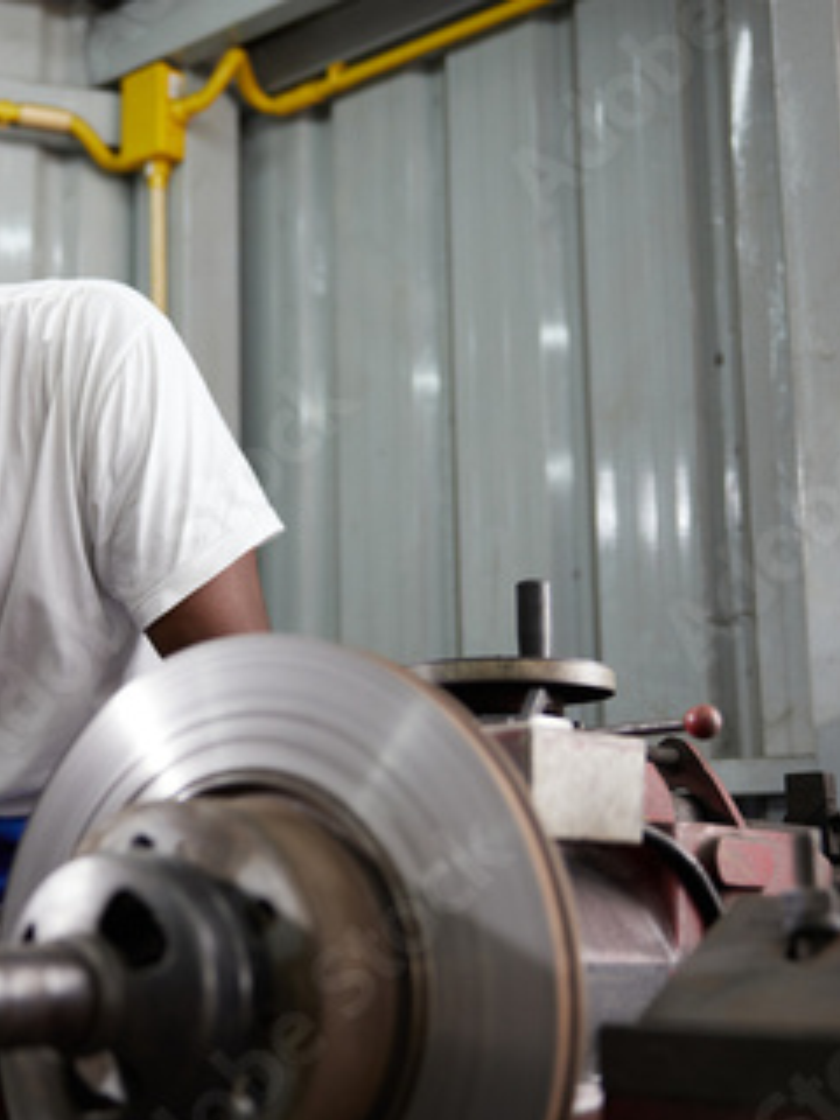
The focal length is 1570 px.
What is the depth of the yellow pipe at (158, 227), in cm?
329.1
